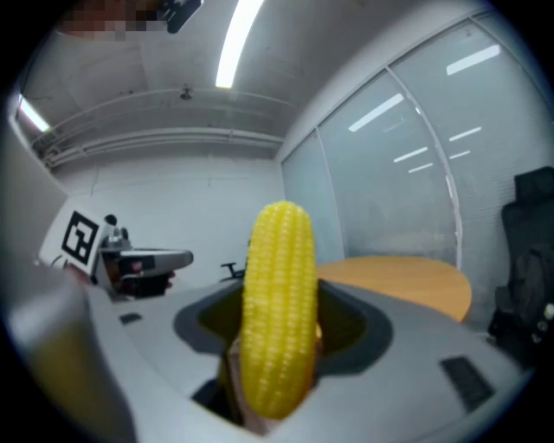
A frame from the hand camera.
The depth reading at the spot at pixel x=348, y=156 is 1.2 m.
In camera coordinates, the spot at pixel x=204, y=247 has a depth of 1.9 m.
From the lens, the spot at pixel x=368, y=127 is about 0.9 m away.
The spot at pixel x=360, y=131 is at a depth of 1.0 m.
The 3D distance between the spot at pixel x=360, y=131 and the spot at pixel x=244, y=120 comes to 2.4 m.
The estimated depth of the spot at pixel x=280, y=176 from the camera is 2.5 m.
